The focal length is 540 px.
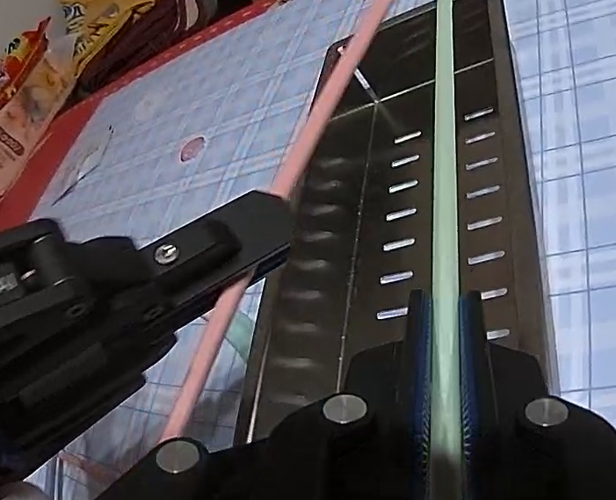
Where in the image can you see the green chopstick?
[443, 126]

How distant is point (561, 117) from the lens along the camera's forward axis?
0.202 m

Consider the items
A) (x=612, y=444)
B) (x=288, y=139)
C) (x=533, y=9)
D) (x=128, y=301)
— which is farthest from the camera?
(x=288, y=139)

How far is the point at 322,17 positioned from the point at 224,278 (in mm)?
330

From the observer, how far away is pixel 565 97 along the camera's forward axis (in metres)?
0.207

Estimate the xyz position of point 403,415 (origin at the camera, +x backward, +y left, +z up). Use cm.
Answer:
(-8.9, -1.5, -2.9)

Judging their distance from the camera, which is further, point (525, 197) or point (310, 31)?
point (310, 31)

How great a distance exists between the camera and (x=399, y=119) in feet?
0.880

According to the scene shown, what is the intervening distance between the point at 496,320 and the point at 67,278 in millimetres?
132

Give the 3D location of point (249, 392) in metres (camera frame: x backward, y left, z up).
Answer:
(-0.169, 0.020, -0.045)

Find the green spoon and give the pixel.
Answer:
(243, 333)

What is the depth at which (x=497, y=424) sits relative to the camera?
79 mm

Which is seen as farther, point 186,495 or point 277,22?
point 277,22

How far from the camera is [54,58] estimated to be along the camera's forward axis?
83.0cm

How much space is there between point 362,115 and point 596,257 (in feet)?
0.522

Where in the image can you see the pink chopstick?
[349, 74]

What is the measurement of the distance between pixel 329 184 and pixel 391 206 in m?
0.038

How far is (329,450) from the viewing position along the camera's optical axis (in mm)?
81

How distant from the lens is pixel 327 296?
21.2cm

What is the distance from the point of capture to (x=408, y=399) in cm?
9.3
